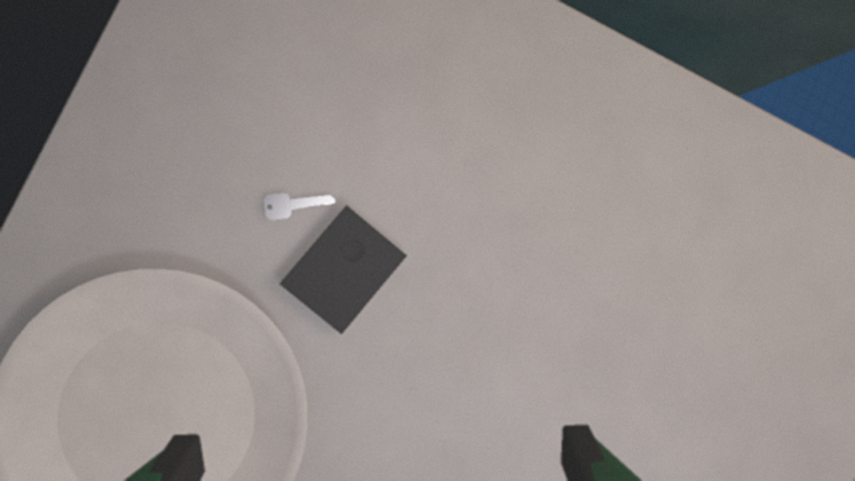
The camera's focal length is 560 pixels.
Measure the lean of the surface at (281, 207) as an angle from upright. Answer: ~90°.
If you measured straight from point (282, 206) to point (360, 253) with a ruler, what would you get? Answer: ~65 mm.
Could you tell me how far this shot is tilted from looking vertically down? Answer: ~6°.
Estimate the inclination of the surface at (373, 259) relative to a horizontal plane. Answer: ~0°.
